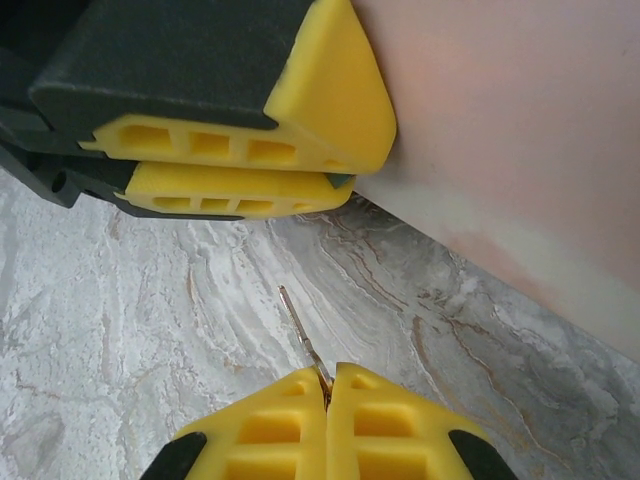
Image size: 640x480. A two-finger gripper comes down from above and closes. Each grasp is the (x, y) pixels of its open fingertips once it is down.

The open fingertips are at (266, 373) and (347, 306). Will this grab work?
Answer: Yes

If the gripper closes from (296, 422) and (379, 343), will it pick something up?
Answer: No

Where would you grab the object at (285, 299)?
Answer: [[281, 357], [331, 322]]

